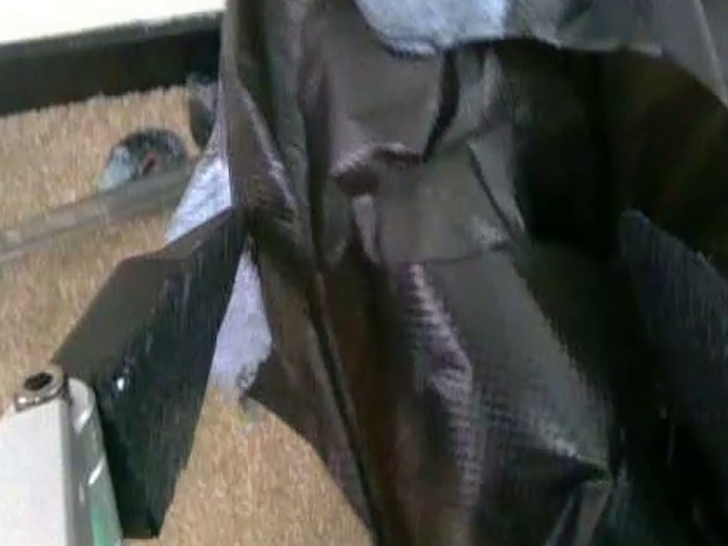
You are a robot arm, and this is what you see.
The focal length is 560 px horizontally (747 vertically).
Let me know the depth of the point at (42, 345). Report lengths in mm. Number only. 382
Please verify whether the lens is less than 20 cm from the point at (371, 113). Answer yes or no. Yes.
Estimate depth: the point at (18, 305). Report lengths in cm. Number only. 38.8
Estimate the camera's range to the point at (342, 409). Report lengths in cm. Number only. 11.5
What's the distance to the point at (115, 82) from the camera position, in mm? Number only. 437
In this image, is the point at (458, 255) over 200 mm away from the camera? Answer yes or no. No.
